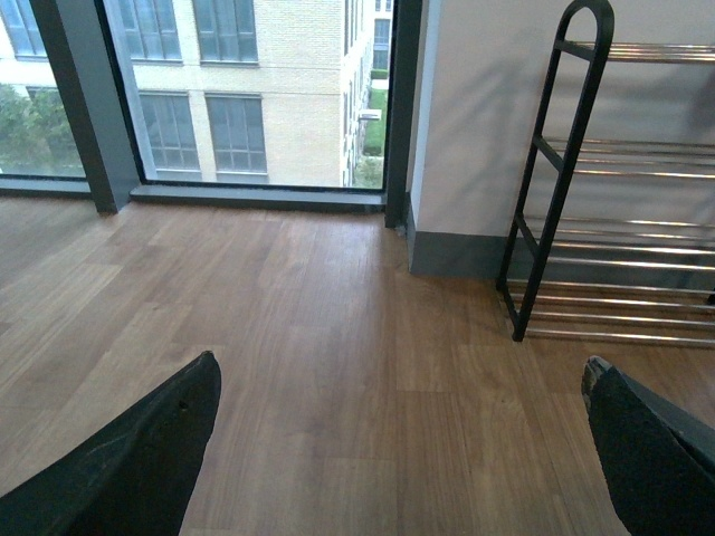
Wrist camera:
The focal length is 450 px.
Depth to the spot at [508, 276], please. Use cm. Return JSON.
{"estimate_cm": 106.2}
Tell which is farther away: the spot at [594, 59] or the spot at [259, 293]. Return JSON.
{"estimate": "spot at [259, 293]"}
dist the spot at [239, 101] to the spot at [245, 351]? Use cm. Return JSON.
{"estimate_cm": 94.1}
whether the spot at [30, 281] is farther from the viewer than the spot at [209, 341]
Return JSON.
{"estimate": true}
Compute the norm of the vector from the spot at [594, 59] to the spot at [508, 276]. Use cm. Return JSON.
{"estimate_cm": 57.9}
